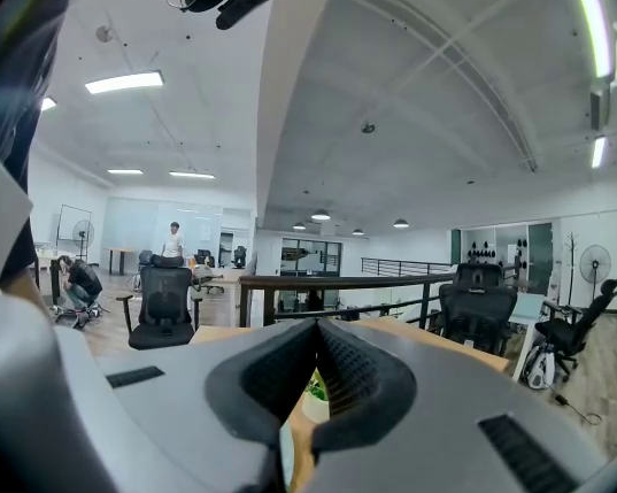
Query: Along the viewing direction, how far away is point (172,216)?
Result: 13.7 ft
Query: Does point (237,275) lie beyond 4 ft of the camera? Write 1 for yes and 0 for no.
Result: 1
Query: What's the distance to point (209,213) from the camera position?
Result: 14.9 ft
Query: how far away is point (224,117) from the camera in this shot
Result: 8.6 ft
